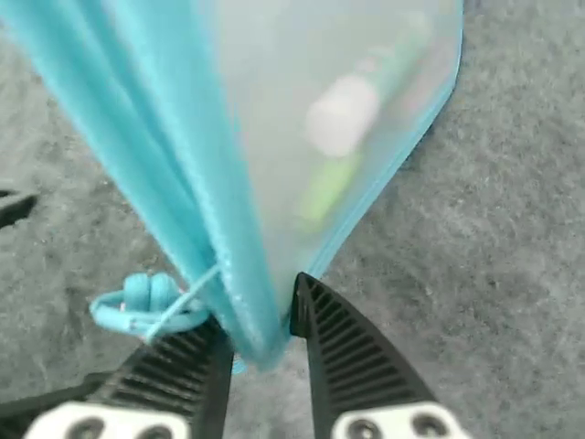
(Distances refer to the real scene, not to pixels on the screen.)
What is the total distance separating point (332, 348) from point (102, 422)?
1.96 inches

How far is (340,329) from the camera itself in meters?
0.104

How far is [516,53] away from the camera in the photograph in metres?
0.248

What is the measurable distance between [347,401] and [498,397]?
0.171 m

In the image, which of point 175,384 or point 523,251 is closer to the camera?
point 175,384

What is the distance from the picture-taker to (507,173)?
235 mm

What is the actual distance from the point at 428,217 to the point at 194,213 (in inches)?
6.66

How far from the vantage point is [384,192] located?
228 mm

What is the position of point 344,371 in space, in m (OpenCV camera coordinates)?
(0.009, 0.033, 0.090)

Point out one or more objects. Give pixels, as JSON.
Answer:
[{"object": "pouch", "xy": [347, 120]}]

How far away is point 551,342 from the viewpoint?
8.67 inches

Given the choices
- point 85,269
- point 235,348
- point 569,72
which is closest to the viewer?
point 235,348

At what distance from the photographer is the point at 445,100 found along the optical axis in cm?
23.7

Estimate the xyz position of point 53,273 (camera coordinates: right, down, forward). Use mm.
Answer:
(-126, 27, 210)

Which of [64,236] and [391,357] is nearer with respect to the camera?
[391,357]

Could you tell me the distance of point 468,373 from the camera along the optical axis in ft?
0.705

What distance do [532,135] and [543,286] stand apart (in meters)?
0.086

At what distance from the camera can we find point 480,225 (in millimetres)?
229
